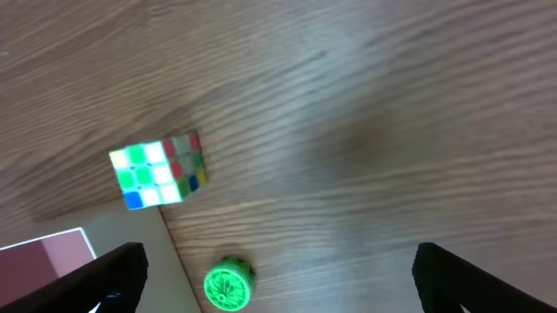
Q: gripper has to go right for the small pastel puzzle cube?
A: no
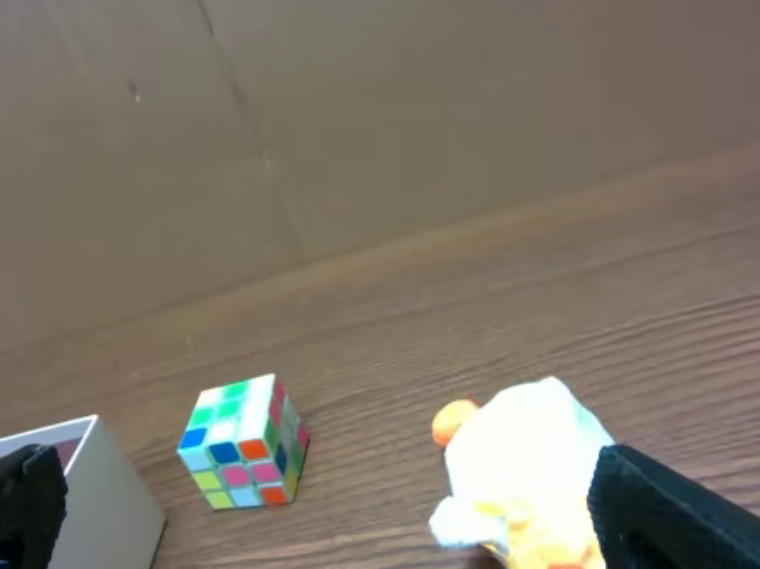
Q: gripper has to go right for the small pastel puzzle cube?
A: no
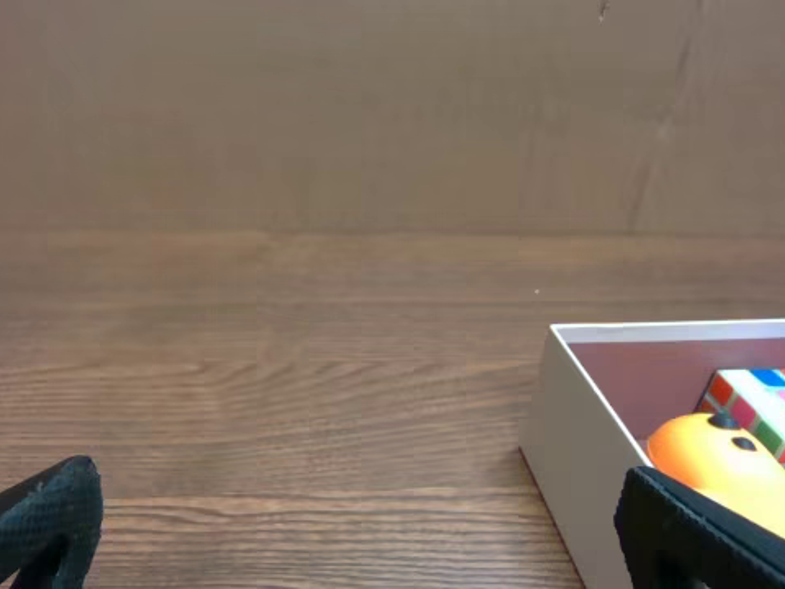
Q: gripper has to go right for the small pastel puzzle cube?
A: yes
